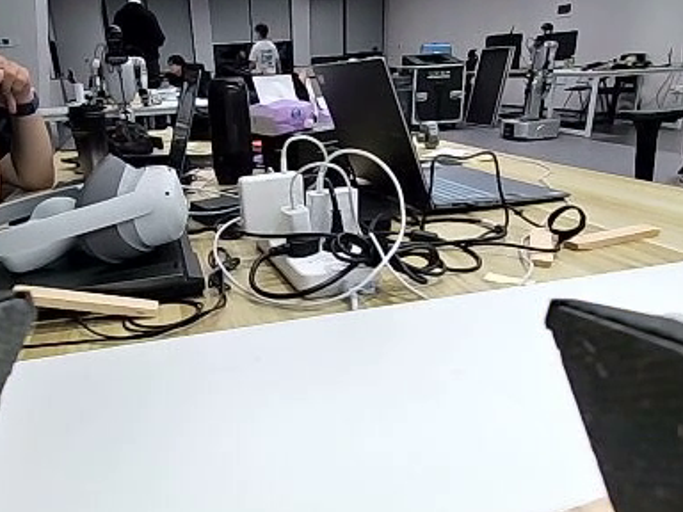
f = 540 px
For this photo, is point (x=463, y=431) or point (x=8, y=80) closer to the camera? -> Point (x=463, y=431).
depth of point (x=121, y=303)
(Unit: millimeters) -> About 523 mm.
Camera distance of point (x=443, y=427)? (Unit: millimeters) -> About 359 mm.
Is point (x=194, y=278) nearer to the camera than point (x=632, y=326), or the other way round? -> Point (x=632, y=326).
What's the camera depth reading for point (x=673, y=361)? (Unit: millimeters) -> About 66 mm.
